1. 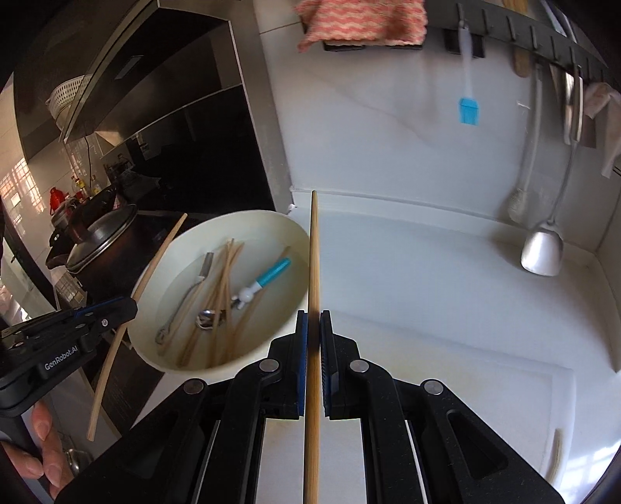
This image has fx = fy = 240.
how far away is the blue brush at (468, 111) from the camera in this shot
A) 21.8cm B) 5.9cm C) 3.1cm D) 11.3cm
A)
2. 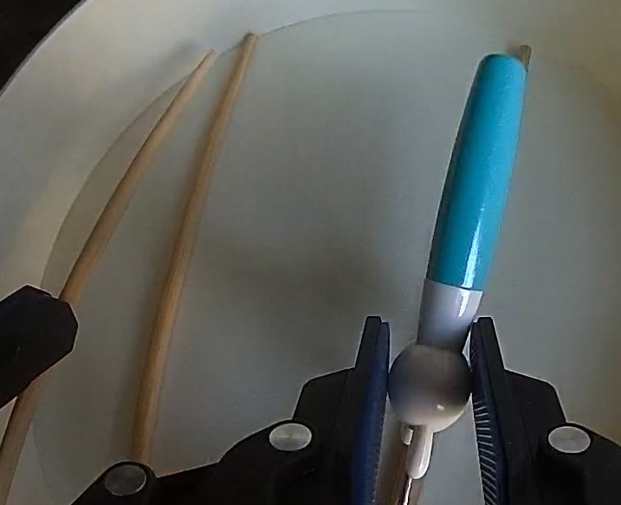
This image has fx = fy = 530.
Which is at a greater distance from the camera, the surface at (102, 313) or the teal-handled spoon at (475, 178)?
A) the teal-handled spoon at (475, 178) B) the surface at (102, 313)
B)
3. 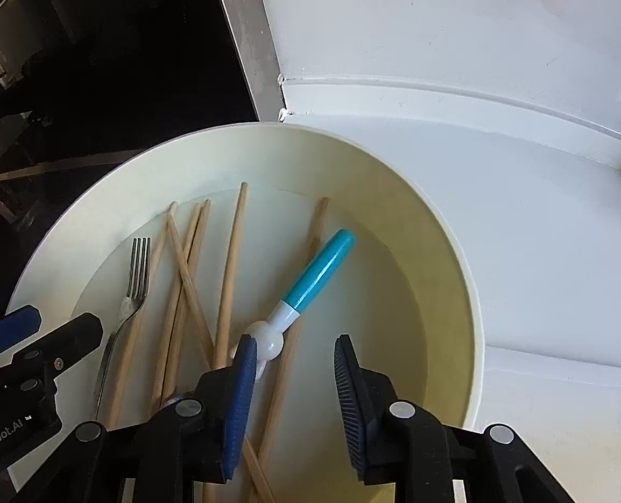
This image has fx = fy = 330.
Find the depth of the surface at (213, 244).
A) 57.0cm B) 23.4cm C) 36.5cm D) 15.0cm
B)
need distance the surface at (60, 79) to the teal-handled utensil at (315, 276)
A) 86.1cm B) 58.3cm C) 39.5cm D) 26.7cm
C)
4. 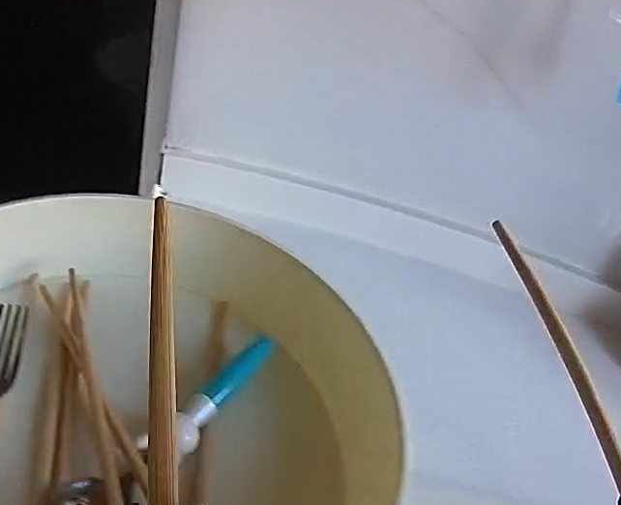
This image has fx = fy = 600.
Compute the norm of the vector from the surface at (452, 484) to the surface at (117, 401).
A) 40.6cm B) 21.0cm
B)
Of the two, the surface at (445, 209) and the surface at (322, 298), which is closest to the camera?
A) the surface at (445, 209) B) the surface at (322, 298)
B)
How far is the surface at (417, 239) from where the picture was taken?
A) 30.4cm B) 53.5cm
B)
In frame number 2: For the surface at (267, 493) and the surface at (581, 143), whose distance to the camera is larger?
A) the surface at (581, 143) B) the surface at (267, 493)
A)
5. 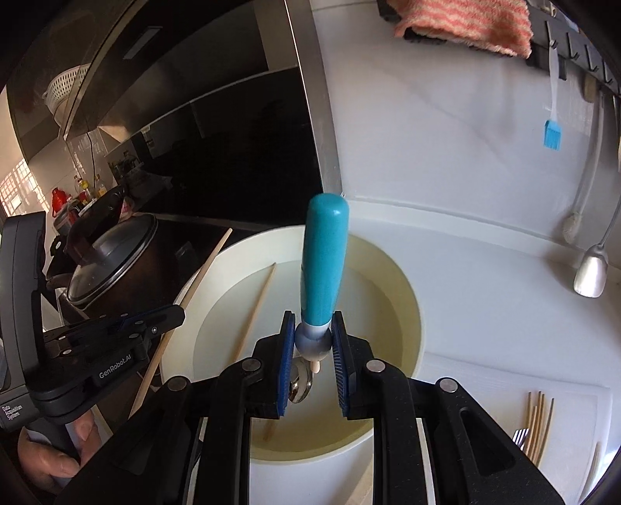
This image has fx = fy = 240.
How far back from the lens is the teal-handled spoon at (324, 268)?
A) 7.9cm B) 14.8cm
A)
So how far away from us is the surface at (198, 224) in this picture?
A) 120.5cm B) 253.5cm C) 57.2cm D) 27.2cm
C)
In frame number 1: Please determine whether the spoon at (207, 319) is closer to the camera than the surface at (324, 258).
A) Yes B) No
A)
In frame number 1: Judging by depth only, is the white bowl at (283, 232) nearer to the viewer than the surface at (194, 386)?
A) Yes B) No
B)
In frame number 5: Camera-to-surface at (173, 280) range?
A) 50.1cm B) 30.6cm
B)
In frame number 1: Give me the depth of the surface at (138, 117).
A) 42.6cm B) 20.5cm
A)
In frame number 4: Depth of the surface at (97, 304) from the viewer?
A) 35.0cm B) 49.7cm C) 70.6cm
A)
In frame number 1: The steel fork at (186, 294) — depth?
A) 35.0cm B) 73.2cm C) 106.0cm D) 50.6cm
A)
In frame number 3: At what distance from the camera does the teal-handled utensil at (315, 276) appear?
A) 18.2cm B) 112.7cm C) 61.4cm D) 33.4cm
A)
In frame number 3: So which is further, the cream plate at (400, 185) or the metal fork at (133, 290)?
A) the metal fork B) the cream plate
A)
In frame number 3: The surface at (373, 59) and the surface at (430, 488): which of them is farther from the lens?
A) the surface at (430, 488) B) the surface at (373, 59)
B)
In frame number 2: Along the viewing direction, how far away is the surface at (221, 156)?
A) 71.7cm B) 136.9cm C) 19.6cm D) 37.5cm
C)
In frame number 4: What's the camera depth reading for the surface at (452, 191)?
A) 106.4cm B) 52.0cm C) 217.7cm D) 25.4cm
B)
